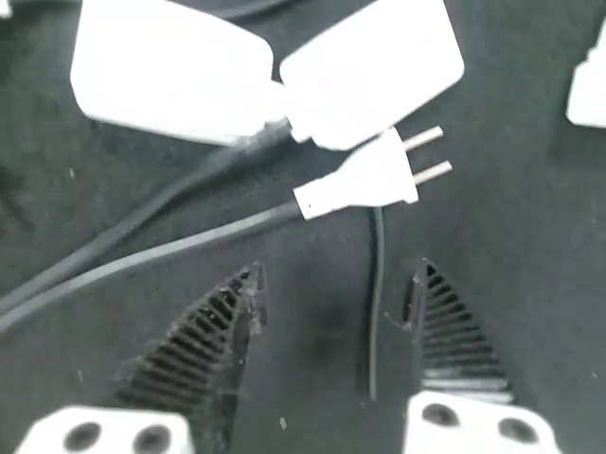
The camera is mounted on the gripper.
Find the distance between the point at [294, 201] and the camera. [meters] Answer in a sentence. The distance between the lens and the point at [294, 201] is 0.149 meters.
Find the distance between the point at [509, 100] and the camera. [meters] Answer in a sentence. The distance between the lens and the point at [509, 100] is 0.155 meters.
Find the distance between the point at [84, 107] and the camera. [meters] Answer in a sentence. The distance between the lens and the point at [84, 107] is 0.112 meters.
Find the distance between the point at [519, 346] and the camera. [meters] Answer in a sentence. The distance between the lens and the point at [519, 346] is 0.196 meters.
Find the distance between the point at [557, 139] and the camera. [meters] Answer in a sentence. The distance between the lens and the point at [557, 139] is 0.165 meters.
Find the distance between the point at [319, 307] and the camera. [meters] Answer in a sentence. The distance between the lens and the point at [319, 307] is 0.166 meters.
